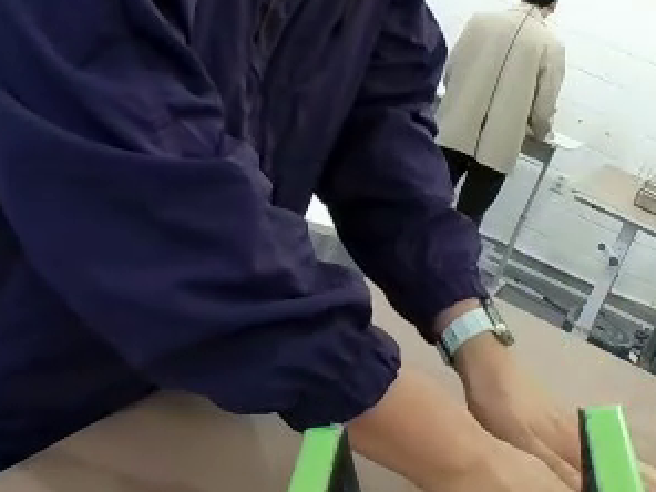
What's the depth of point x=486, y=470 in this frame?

The estimated depth of point x=486, y=470 from the camera is 18.2 in.

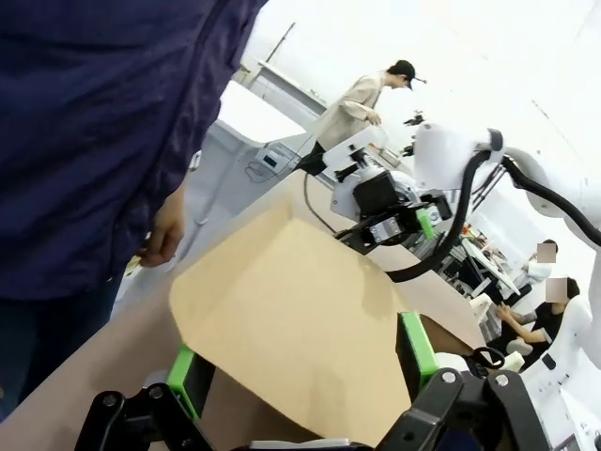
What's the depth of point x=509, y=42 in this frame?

The estimated depth of point x=509, y=42 from the camera is 118.1 in.

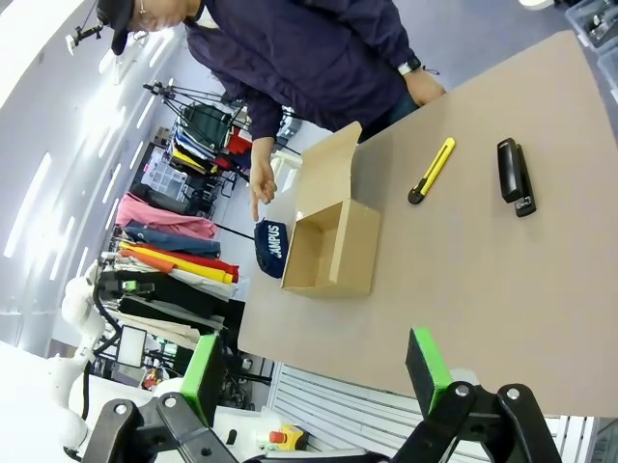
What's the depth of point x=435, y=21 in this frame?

The estimated depth of point x=435, y=21 from the camera is 90.1 in.

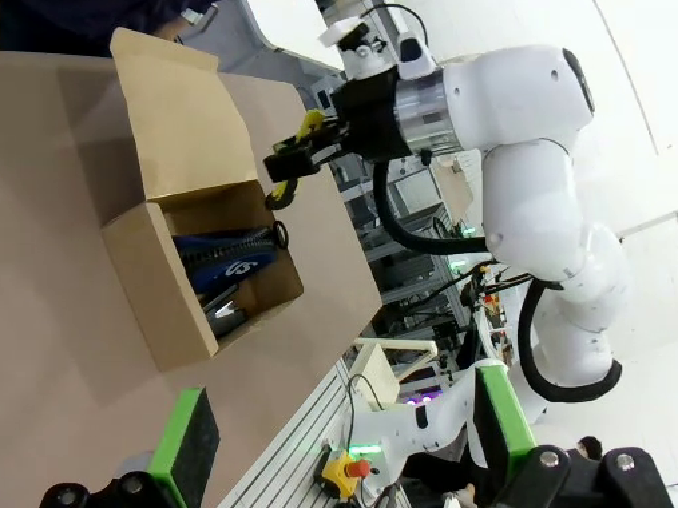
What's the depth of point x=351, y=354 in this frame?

The estimated depth of point x=351, y=354 from the camera is 63.4 in.

